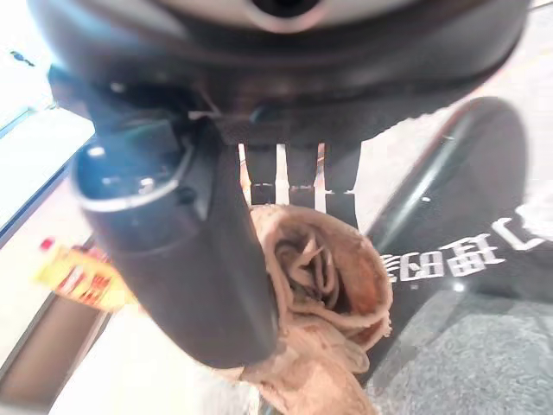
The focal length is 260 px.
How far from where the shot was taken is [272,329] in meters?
0.077

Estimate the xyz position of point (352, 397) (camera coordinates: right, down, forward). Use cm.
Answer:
(2.9, 6.8, 9.9)

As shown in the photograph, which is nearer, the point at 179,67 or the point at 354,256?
the point at 179,67

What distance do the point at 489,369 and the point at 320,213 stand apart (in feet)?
0.429

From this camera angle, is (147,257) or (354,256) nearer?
(147,257)

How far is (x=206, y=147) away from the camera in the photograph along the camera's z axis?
51mm

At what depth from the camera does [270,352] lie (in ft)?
0.255

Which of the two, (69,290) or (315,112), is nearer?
(315,112)

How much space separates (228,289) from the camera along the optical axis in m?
0.061

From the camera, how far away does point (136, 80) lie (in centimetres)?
4.6

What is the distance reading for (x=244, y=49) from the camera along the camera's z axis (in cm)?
4.2

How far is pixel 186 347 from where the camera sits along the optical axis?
7.0cm

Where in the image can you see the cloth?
[333, 281]

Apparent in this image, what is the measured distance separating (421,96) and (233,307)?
61mm

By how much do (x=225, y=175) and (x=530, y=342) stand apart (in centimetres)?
17.0

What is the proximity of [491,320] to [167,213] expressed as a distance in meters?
0.178

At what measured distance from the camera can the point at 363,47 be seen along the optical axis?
0.135 ft

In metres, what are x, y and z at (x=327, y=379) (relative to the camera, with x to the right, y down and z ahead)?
(0.019, 0.060, 0.096)
